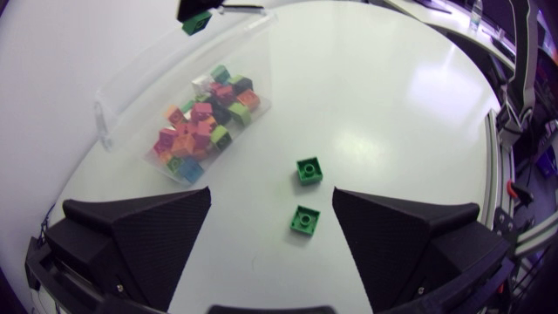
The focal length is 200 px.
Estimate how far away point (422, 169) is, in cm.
25.5
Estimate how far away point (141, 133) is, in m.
0.184
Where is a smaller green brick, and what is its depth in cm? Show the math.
Position in the image: (305, 219)
Edges: (293, 216), (317, 224)
Apparent span = sqrt((317 - 293)^2 + (224 - 216)^2) = 25 px
True span ≈ 3.3 cm
Distance from the camera = focal length * true span / apparent span = 200 * 3.3 / 25 = 26.4 cm
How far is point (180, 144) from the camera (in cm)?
24.8
